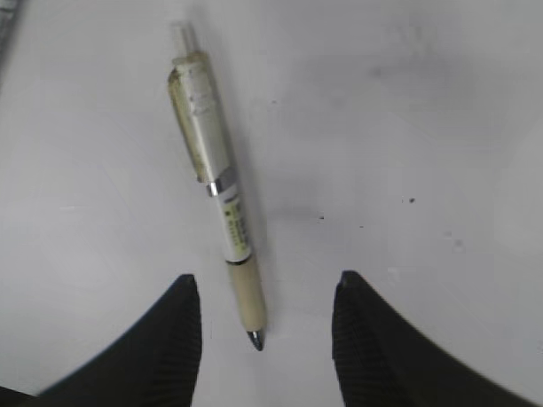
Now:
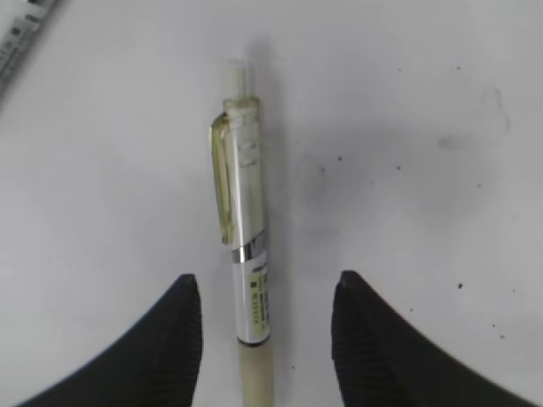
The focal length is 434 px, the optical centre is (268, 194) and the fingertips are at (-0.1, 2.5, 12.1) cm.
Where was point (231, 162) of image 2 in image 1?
[188, 111]
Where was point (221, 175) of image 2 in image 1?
[184, 123]
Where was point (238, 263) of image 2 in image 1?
[212, 196]
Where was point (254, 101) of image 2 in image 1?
[198, 55]
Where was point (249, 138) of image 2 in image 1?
[200, 89]
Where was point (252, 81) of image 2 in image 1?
[193, 36]
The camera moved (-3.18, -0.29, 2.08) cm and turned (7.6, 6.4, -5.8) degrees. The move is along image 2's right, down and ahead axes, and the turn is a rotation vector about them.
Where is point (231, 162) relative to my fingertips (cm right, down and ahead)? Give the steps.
Match in image 1: (188, 111)
Lens distortion: small
Corrected for the turn = (188, 111) rotated by (-7.6, -6.4, 5.8) degrees = (145, 158)
Shift in x = 145 − 231 = -86 px
Pixels from centre = 145 − 268 = -123 px
Depth = (focal length × move right − pixels from centre × move ahead) ÷ shift = (434 × (-3.18) − (-123) × 2.08) ÷ (-86) = (-1380.12 − (-255.84)) ÷ (-86) = -1124.28 ÷ (-86) = 13.1 cm
Right of the camera = (x − centre x) × depth ÷ focal length = (231 − 268) × 13.1 ÷ 434 = -1.1 cm
Down from the camera = (y − centre y) × depth ÷ focal length = (162 − 194) × 13.1 ÷ 434 = -1.0 cm
Offset = (right, down, depth) − fingertips = (-1.1, -1.0, 13.1) − (-0.1, 2.5, 12.1) = (-1.0, -3.5, 1.0) cm
Between the fingers? no
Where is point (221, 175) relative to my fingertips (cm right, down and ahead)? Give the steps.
Match in image 1: (184, 123)
Lens distortion: small
Corrected for the turn = (184, 123) rotated by (-7.6, -6.4, 5.8) degrees = (139, 169)
Shift in x = 139 − 221 = -82 px
Pixels from centre = 139 − 268 = -129 px
Depth = (focal length × move right − pixels from centre × move ahead) ÷ shift = (434 × (-3.18) − (-129) × 2.08) ÷ (-82) = (-1380.12 − (-268.32)) ÷ (-82) = -1111.8 ÷ (-82) = 13.6 cm
Right of the camera = (x − centre x) × depth ÷ focal length = (221 − 268) × 13.6 ÷ 434 = -1.5 cm
Down from the camera = (y − centre y) × depth ÷ focal length = (175 − 194) × 13.6 ÷ 434 = -0.6 cm
Offset = (right, down, depth) − fingertips = (-1.5, -0.6, 13.6) − (-0.1, 2.5, 12.1) = (-1.4, -3.1, 1.5) cm
Between the fingers? no
